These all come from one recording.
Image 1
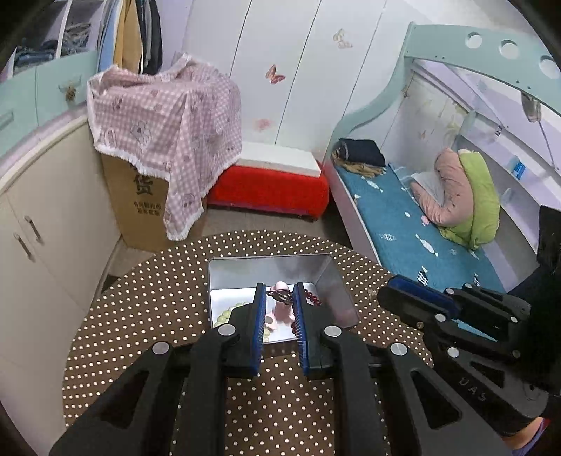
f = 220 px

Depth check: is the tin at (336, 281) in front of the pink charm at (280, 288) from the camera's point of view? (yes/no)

No.

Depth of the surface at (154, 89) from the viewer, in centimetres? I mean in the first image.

52.8

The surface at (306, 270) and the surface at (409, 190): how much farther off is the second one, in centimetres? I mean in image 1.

111.6

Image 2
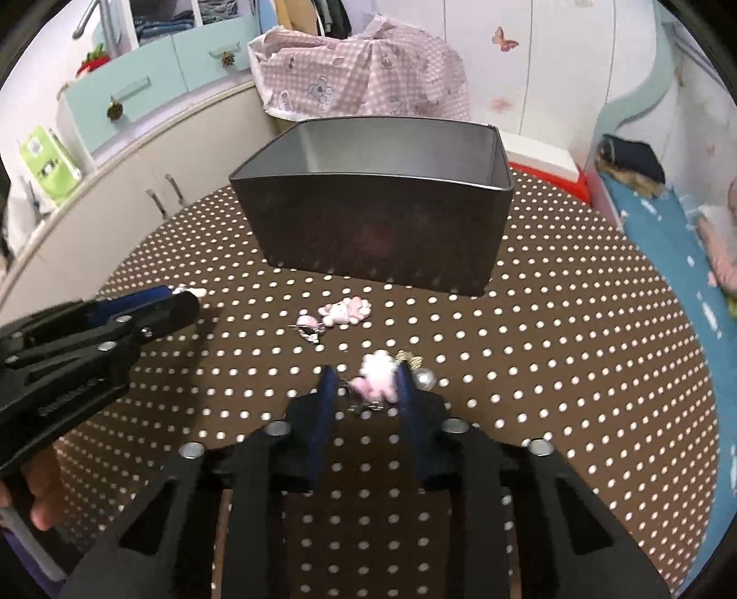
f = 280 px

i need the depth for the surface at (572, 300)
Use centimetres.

14.1

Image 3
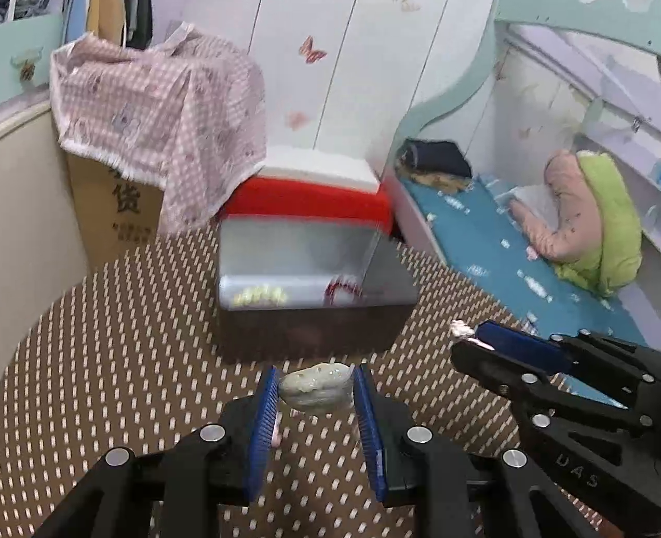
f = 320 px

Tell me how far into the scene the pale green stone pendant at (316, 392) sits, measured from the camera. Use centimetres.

11.8

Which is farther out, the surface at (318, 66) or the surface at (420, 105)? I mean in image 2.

surface at (420, 105)

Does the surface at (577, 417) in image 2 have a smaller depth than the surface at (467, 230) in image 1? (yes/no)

Yes.

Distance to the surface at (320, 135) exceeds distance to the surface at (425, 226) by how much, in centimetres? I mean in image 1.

32.0

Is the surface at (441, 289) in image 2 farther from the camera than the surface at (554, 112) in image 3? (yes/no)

No.

